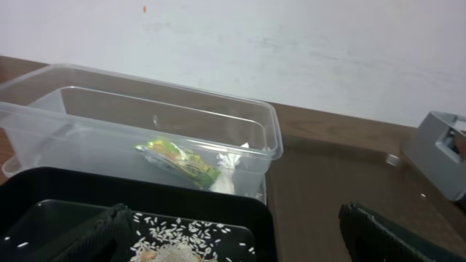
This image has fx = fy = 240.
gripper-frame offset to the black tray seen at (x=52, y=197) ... left: 20.6 cm, down: 11.2 cm and forward: 13.4 cm
